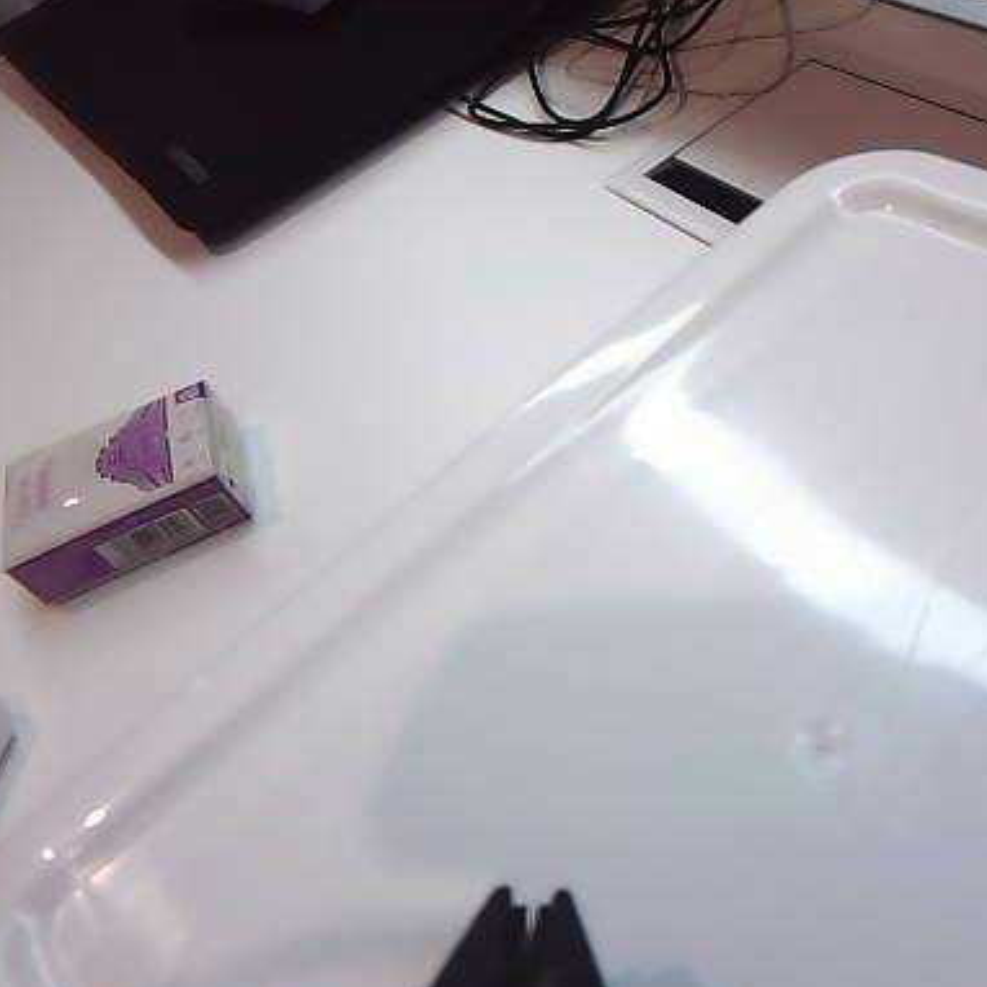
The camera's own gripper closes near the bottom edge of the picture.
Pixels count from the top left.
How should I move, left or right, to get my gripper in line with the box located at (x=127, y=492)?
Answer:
Left.
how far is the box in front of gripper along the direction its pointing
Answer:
About 266 millimeters.
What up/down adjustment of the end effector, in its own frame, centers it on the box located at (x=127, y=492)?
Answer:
Down by 126 millimeters.
